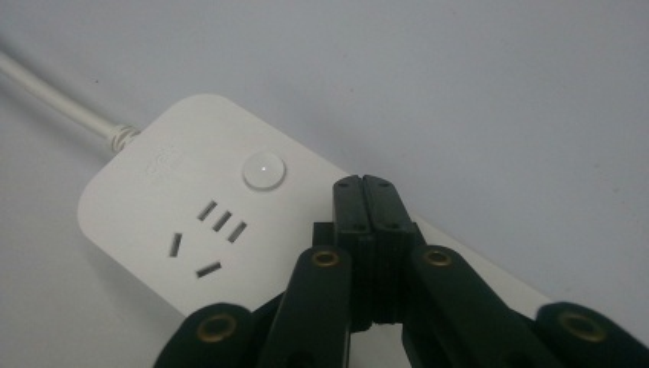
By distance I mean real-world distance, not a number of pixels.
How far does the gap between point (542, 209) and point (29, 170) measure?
229mm

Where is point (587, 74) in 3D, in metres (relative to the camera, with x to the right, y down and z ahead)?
(0.147, -0.061, 0.185)

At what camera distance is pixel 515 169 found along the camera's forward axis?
15.8cm

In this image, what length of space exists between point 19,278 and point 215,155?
0.091m

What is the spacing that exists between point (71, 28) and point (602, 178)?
28.4 cm

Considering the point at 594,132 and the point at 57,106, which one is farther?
the point at 594,132

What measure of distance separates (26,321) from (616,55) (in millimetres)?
312

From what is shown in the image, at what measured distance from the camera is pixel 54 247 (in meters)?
0.132

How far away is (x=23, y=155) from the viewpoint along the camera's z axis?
147 millimetres

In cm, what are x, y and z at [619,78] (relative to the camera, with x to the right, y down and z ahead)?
(16.5, -5.8, 18.5)

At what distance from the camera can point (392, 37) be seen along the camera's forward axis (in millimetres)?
189

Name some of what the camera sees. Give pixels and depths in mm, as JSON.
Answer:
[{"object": "power strip", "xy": [192, 221], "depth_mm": 107}, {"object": "round button", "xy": [264, 170], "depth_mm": 114}]

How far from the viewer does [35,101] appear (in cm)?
15.8

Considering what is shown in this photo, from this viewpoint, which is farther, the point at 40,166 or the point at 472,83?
the point at 472,83

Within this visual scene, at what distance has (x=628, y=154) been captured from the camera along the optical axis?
0.165m

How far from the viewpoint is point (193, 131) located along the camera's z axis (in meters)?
0.121

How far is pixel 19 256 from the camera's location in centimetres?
12.9

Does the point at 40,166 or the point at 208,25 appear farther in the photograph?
the point at 208,25
